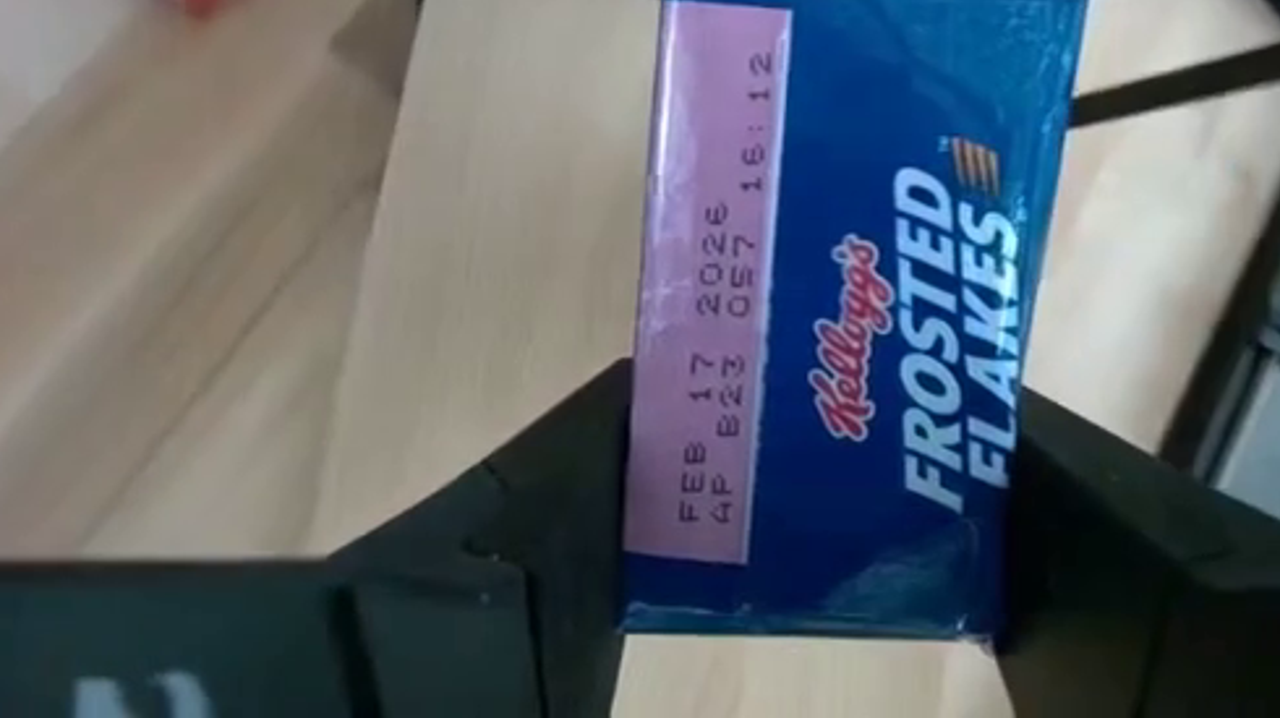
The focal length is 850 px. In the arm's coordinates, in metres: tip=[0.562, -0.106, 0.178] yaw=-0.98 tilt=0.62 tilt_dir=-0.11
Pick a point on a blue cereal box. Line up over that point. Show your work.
Blue cereal box: at (868, 77)
Where the gripper would land: (539, 364)
Offset right in the image: about -0.009 m (measured in the arm's xy plane; from this camera angle, the point appears right of the landing spot)
Offset up in the image: about 0.032 m
Image right, in the arm's axes = (cos(yaw), sin(yaw)) = (cos(-0.98), sin(-0.98)) = (0.557, -0.830)
Image up, in the arm's axes = (-sin(yaw), cos(yaw)) = (0.830, 0.557)
Move = offset right * image right + offset up * image up = -0.009 * (0.557, -0.830) + 0.032 * (0.830, 0.557) = (0.022, 0.025) m
Target = tip + move = (0.562, -0.106) + (0.022, 0.025) = (0.584, -0.081) m
Length of the move = sqrt(0.022^2 + 0.025^2) = 0.033 m
Already lined up (within 0.02 m)? 0.033 >= 0.02, so no
